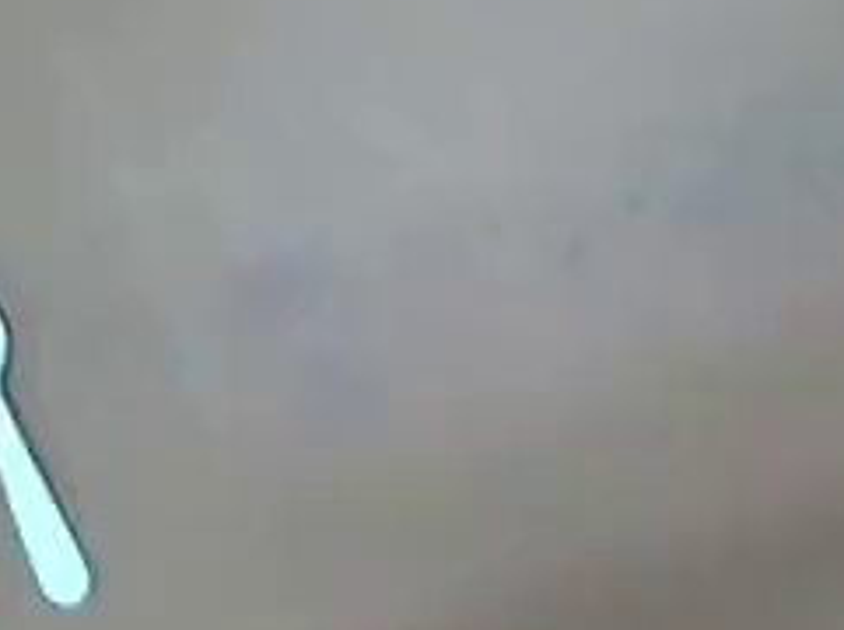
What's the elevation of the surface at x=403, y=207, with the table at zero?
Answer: about 0.0 cm
